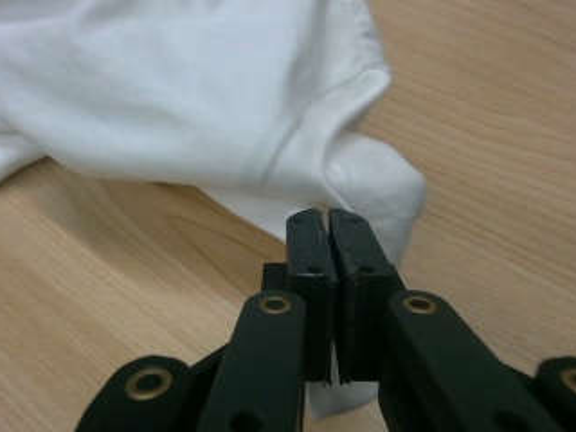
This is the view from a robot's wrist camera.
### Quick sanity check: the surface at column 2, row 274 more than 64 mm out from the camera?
Yes.

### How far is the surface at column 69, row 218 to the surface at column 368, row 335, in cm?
Roughly 13.8 cm.

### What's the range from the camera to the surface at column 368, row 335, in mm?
Roughly 74 mm.

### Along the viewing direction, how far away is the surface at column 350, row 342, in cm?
Roughly 7.6 cm.

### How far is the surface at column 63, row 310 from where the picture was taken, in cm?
Roughly 14.1 cm.

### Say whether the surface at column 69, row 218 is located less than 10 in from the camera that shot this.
Yes.

